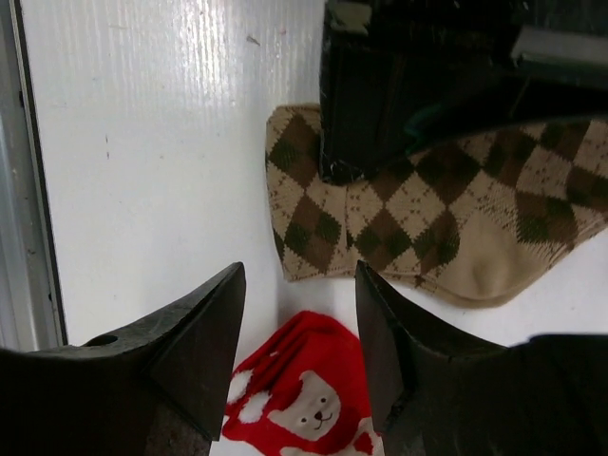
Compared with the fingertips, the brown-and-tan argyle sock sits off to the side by 8.3 cm right.
